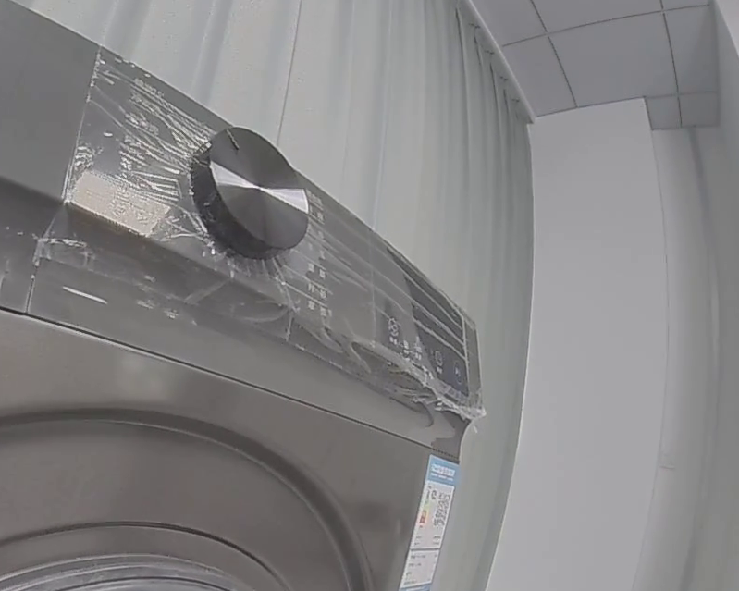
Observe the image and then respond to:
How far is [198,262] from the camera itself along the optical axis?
0.19 metres

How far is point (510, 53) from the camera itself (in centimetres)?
276.5

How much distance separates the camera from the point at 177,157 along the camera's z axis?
0.20 meters

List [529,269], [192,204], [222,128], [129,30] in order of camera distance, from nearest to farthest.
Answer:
1. [192,204]
2. [222,128]
3. [129,30]
4. [529,269]

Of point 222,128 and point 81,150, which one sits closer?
point 81,150

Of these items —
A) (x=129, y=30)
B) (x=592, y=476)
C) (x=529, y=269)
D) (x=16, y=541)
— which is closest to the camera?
(x=16, y=541)

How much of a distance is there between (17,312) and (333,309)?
164 millimetres

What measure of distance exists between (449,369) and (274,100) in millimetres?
941

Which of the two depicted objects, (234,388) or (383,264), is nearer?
(234,388)

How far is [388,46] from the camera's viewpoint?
1.67 m

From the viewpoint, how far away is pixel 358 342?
279 millimetres

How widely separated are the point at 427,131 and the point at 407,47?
324 mm

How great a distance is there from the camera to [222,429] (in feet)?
0.67

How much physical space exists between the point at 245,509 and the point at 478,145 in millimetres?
2219

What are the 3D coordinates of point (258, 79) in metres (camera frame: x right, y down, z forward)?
(-0.221, -0.507, 1.101)

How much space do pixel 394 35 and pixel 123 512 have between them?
1868mm

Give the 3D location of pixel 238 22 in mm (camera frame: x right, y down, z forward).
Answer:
(-253, -652, 1083)

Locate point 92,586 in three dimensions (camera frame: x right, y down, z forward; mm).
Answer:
(-102, 113, 142)

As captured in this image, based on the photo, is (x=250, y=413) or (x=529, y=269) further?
(x=529, y=269)

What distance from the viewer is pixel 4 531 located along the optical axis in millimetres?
121

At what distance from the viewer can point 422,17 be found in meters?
1.99

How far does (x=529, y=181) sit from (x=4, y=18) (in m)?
3.00

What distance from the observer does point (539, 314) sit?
263.3 cm
